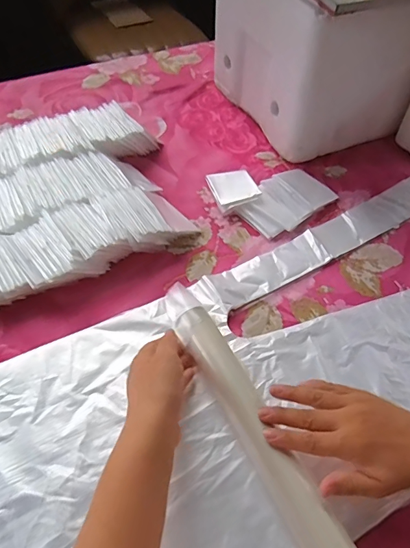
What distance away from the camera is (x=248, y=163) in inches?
26.29

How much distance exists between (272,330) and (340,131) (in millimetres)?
359

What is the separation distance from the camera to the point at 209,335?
1.487 ft

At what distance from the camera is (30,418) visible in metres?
0.427

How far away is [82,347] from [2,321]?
10.3cm

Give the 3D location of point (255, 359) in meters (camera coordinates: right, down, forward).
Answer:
(0.057, 0.095, 0.469)

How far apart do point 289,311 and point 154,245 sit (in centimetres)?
19.3

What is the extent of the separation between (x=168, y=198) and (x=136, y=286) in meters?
0.162

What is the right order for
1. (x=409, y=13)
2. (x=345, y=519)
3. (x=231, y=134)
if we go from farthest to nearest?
(x=231, y=134)
(x=409, y=13)
(x=345, y=519)

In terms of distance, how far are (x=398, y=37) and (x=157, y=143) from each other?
38.1cm

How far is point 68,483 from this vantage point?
0.392 m

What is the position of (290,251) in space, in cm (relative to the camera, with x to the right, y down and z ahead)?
(11.7, -3.1, 56.1)

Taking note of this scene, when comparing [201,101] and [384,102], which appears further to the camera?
[201,101]

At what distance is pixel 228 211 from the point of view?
59.9 cm

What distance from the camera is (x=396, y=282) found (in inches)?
21.14

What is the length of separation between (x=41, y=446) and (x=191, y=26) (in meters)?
1.384

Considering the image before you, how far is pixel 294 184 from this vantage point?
24.33 inches

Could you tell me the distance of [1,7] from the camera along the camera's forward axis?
4.458 feet

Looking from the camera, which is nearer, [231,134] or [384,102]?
[384,102]

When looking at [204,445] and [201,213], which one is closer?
[204,445]

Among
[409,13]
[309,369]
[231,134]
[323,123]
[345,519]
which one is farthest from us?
[231,134]

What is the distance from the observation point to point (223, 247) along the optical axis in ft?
1.862

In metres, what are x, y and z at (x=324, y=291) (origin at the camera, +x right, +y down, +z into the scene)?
(0.153, 0.022, 0.527)
